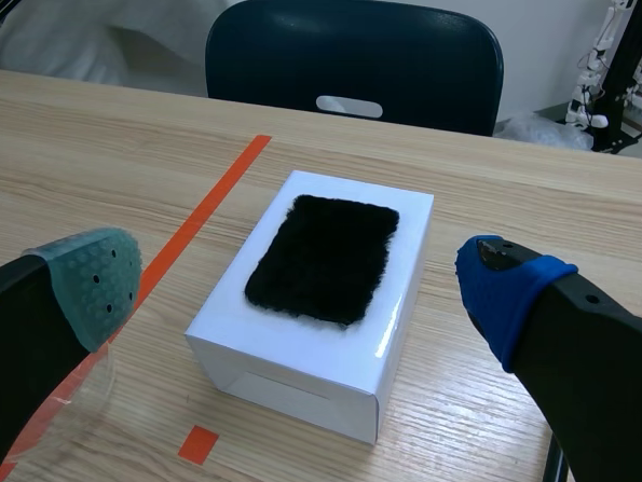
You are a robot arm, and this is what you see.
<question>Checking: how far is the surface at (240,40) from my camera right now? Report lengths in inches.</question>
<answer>About 24.4 inches from the camera.</answer>
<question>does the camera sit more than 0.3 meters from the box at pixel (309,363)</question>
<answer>no</answer>
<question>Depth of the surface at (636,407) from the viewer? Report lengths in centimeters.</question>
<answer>Estimated at 6.1 centimeters.</answer>
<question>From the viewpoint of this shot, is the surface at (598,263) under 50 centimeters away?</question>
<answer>yes</answer>
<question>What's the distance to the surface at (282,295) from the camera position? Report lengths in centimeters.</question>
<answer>That's 24.3 centimeters.</answer>
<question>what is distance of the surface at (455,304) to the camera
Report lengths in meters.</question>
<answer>0.325 meters, roughly.</answer>
